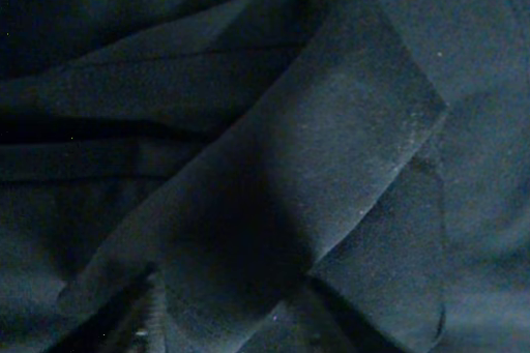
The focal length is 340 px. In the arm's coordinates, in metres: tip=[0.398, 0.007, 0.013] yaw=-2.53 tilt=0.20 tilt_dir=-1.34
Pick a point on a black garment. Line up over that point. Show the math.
Black garment: pixel (264, 138)
Where the gripper would land: (226, 281)
Offset right in the picture ≈ 0.011 m
Offset up in the picture ≈ 0.041 m
Picture right, in the arm's axes = (cos(yaw), sin(yaw)) = (cos(-2.53), sin(-2.53)) = (-0.819, -0.574)
Picture up, in the arm's axes = (-sin(yaw), cos(yaw)) = (0.574, -0.819)
Move = offset right × picture right + offset up × picture up = 0.011 × (-0.819, -0.574) + 0.041 × (0.574, -0.819) = (0.015, -0.040) m
Goal = tip + move = (0.398, 0.007) + (0.015, -0.040) = (0.413, -0.033) m
Distance to move = √(0.015² + (-0.040)²) = 0.043 m
Already lined up (within 0.02 m)? 0.043 ≥ 0.02, so no
